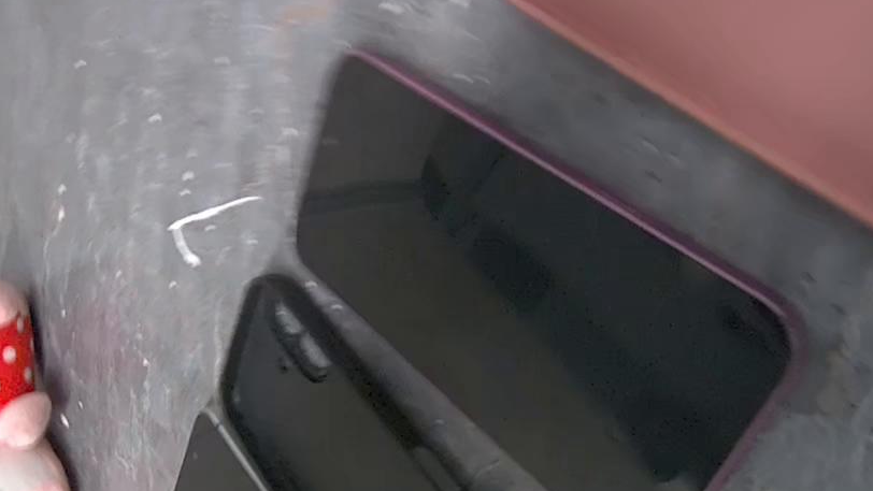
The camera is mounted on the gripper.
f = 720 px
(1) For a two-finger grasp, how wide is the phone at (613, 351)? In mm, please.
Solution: 73 millimeters
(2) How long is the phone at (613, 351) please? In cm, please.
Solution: 15.2 centimeters
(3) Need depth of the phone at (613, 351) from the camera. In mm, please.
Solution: 179 millimeters
